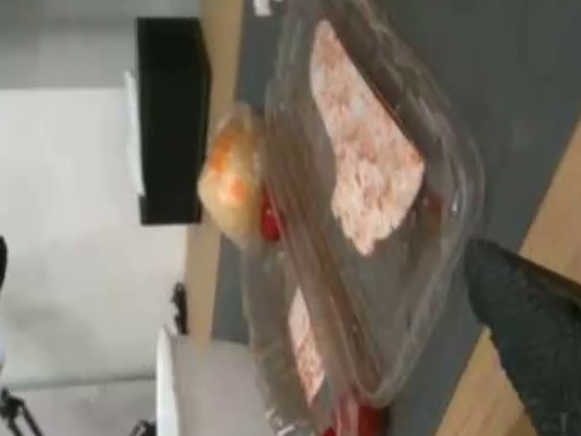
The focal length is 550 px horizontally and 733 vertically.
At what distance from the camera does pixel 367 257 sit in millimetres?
312

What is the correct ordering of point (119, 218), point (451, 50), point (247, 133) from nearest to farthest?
point (451, 50) → point (247, 133) → point (119, 218)

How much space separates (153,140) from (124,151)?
0.132m

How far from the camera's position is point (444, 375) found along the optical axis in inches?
10.01

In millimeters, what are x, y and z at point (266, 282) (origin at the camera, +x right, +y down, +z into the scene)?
(-21, 39, 449)

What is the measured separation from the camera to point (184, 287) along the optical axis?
106.3cm

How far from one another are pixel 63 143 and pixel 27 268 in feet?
0.711

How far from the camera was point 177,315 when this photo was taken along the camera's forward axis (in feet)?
3.523

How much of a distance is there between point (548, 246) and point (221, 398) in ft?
1.054

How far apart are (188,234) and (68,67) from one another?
11.77 inches

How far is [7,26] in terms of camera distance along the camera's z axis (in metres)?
0.886

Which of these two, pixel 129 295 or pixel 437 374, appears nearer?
pixel 437 374

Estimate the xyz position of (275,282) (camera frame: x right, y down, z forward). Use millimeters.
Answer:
(-13, 38, 444)

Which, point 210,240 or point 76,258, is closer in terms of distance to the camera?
point 210,240

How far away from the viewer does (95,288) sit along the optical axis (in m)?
1.012

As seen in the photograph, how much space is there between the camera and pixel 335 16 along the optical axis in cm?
34.8

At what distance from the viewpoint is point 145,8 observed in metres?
1.014

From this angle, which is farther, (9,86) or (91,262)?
(91,262)

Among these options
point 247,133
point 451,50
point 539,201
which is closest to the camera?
point 539,201

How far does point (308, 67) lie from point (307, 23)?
2.3 centimetres

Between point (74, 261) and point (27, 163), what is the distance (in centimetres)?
17.7

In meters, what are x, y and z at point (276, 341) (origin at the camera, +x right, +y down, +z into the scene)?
(-0.011, 0.068, 0.408)

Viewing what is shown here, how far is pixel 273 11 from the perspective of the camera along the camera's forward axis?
0.450 m
